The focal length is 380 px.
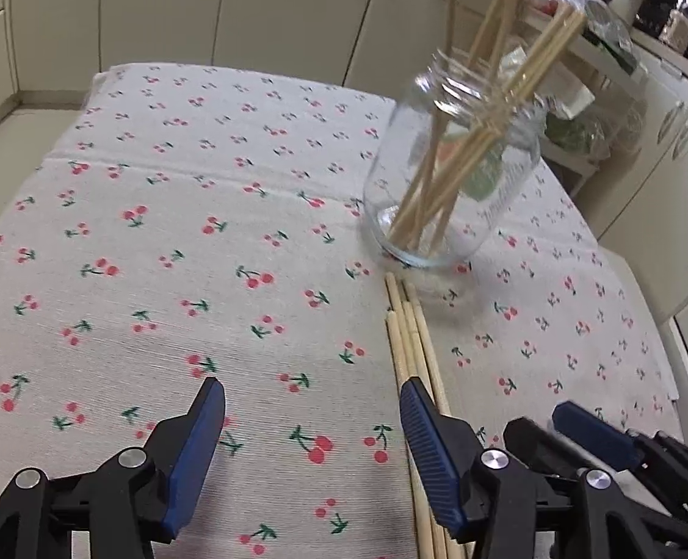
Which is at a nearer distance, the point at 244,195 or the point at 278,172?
the point at 244,195

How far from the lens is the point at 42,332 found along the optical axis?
0.126m

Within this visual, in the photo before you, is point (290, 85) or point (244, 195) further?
point (290, 85)

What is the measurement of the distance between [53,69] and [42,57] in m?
0.065

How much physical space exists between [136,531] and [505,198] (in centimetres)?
21.3

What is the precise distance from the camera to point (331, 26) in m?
0.812

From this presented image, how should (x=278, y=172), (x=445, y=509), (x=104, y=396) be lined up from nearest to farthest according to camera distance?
(x=445, y=509) < (x=104, y=396) < (x=278, y=172)

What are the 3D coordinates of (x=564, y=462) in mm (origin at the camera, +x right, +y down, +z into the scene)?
(91, 72, 120)

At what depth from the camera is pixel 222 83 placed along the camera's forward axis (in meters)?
0.315

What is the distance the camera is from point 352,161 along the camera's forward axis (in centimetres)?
28.5

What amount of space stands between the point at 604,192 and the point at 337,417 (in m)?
1.079

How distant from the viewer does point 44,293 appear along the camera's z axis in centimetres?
13.8

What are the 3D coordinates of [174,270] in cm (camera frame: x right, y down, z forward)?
(-8.4, -0.5, 17.3)

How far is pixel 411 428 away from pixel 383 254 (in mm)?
132

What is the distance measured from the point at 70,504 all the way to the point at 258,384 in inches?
3.89

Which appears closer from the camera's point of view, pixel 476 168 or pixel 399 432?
pixel 399 432

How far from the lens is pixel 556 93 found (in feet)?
2.226

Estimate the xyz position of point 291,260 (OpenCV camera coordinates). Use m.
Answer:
(-0.028, -0.010, 0.202)

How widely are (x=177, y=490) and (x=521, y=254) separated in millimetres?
280

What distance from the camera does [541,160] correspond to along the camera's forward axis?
16.32 inches

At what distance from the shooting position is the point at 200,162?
0.760 ft

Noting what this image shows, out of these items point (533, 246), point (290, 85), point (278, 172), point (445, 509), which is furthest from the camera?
point (290, 85)

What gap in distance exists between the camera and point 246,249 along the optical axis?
0.197 meters
